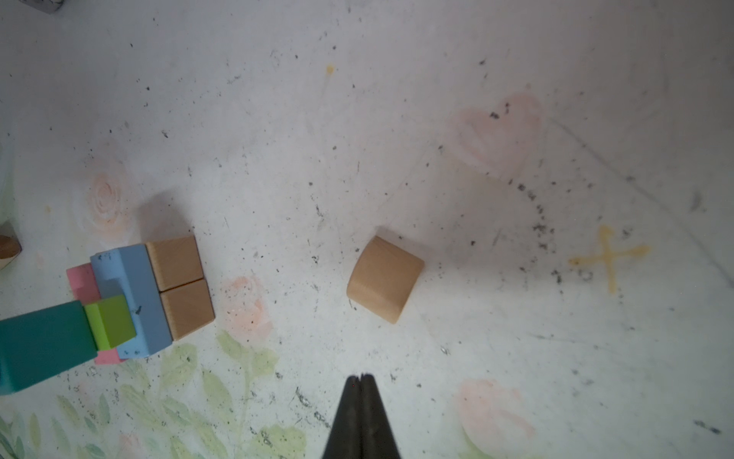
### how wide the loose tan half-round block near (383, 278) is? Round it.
about 0.03 m

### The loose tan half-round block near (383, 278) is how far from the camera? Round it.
about 0.12 m

